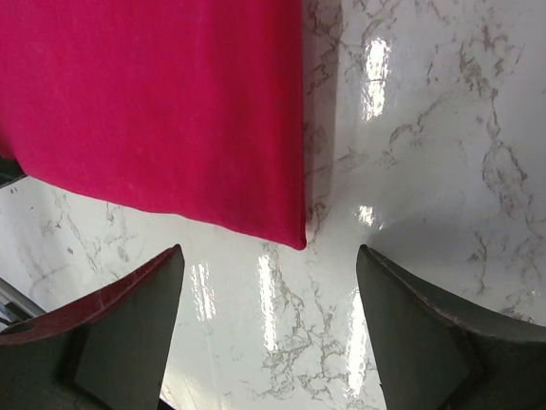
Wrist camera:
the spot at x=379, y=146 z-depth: 5.1 in.
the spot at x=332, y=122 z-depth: 5.4 in.
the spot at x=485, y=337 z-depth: 2.5 in.
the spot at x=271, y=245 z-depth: 7.1 in.
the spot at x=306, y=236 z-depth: 6.5 in.
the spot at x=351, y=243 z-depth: 6.0 in.
